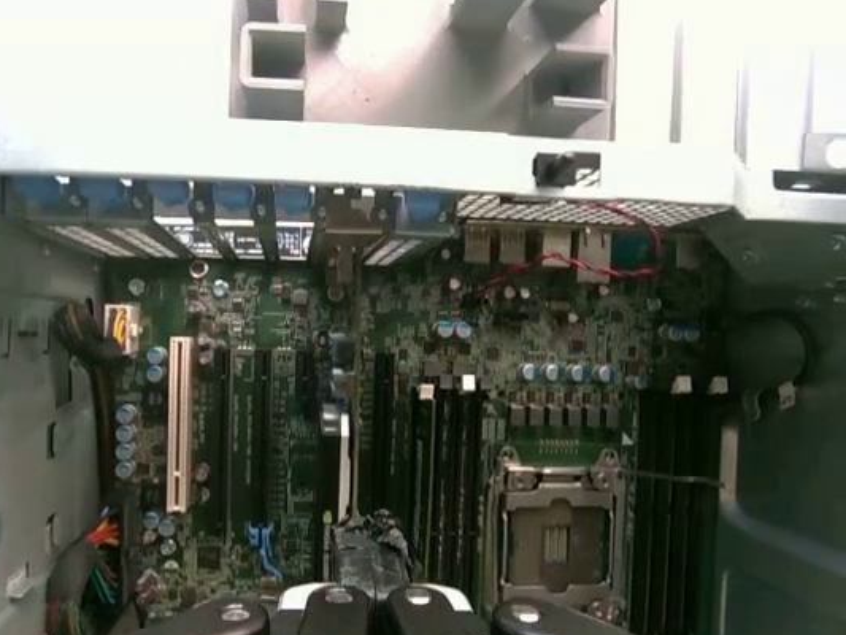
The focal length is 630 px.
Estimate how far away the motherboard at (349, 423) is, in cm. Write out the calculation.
Real size ≈ 27.2 cm
Opposite edges: (117, 424), (637, 422)
Size in the image = √((637 - 117)² + (424 - 422)²) = 520 px
Depth = focal length · real size / size in the image = 630 · 27.2 / 520 = 33.0 cm
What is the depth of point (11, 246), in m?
0.214
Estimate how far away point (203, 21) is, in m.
0.329
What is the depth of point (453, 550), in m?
0.327
